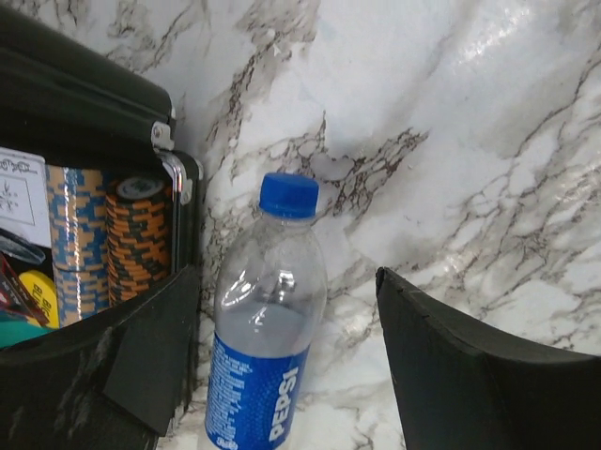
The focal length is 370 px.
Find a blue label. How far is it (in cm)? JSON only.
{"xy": [254, 391], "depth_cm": 20.5}
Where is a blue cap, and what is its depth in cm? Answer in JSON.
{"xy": [288, 196], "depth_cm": 18.4}
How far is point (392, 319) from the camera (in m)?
0.12
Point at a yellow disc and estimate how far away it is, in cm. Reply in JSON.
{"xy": [38, 285], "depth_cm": 27.7}
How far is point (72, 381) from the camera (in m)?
0.07
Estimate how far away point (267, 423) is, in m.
0.21
